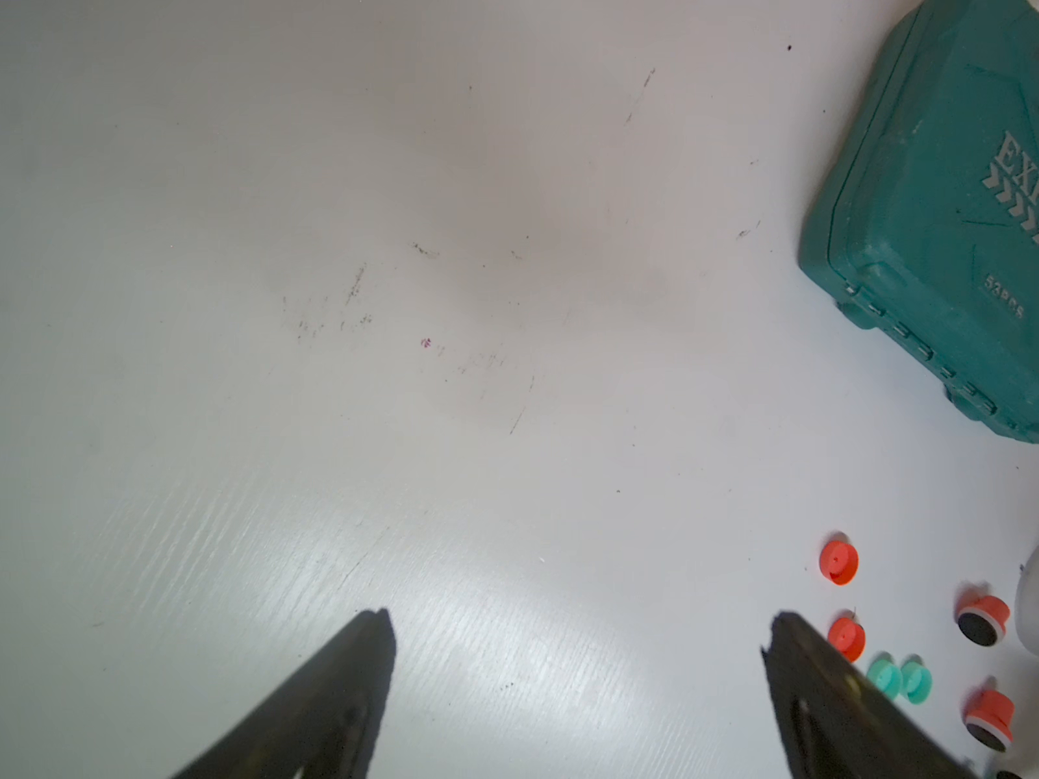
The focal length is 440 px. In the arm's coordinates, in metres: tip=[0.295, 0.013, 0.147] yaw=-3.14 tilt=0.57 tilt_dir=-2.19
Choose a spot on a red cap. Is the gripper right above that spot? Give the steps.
Red cap: at (839, 558)
Spot straight below the gripper: (487, 489)
Gap right in the picture ~ 0.235 m
Gap up in the picture ~ -0.061 m
Picture right, in the arm's axes = (cos(yaw), sin(yaw)) = (cos(-3.14), sin(-3.14)) = (-1.000, -0.002)
Picture up, in the arm's axes = (-sin(yaw), cos(yaw)) = (0.002, -1.000)
Move = gap right * picture right + gap up * picture up = 0.235 * (-1.000, -0.002) + (-0.061) * (0.002, -1.000) = (-0.235, 0.061) m
Target = tip + move = (0.295, 0.013) + (-0.235, 0.061) = (0.060, 0.074) m
Distance to move = sqrt((-0.235)**2 + 0.061**2) = 0.243 m
Lined up (within 0.02 m)? 0.243 >= 0.02, so no
